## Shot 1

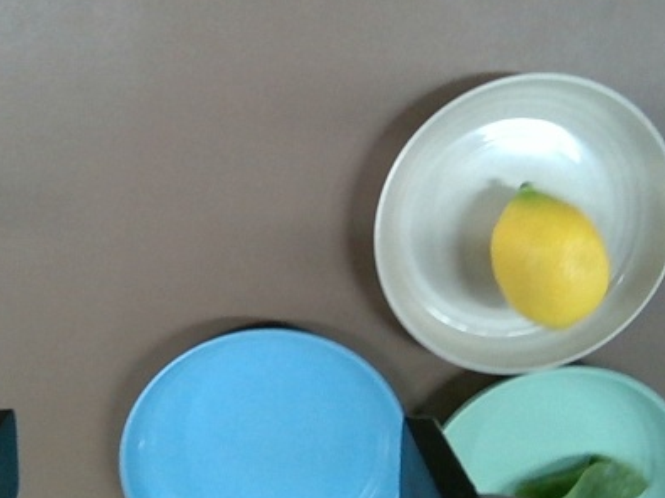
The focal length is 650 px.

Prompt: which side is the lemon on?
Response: right

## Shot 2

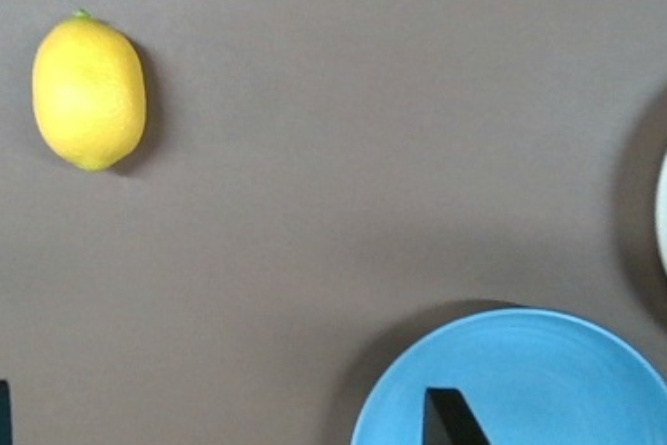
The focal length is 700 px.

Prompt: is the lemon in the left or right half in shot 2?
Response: left

